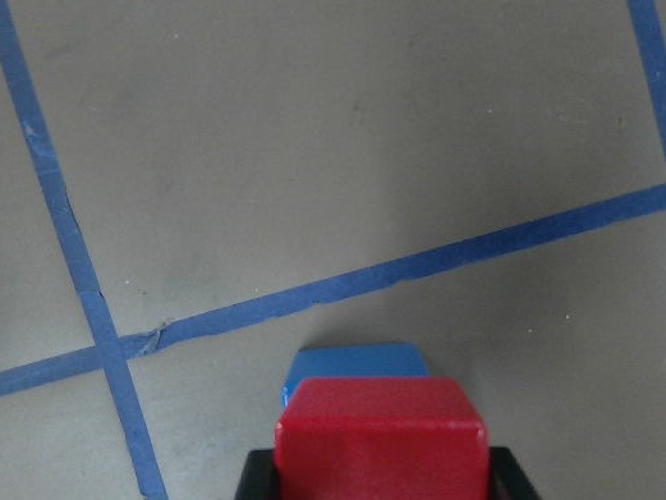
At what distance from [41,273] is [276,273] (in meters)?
0.10

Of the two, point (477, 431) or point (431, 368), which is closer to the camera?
point (477, 431)

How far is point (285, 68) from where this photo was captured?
23.0 cm

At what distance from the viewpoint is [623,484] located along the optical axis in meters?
0.24

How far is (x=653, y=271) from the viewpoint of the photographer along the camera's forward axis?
0.23 meters

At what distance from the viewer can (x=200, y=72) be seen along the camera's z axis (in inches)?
9.10

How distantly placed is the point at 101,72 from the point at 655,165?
0.708ft

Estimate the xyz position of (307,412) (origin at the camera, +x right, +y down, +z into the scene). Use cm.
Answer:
(-0.7, 4.2, 15.3)

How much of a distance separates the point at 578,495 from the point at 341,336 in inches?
4.57

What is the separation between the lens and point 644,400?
235 millimetres

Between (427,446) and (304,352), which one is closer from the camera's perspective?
(427,446)

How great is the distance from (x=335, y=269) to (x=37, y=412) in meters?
0.14

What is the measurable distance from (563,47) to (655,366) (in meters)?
0.13

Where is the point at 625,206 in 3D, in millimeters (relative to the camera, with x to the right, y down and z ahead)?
(113, -17, 229)

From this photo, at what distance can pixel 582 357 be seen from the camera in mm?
234

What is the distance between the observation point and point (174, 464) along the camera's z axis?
24.4 centimetres

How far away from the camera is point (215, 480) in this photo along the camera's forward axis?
244mm

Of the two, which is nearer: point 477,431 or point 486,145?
point 477,431

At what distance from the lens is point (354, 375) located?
20.0 cm

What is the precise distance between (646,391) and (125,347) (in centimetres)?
20.9

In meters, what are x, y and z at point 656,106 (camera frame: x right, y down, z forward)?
(0.122, -0.054, 0.226)
